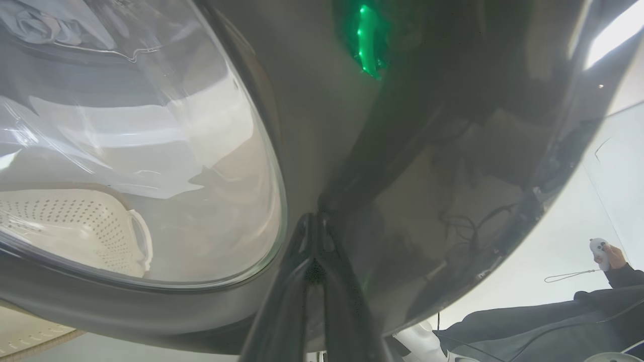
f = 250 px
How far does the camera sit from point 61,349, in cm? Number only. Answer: 37.2
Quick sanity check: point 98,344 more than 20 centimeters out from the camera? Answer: yes
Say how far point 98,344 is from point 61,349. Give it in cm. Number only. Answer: 5.2
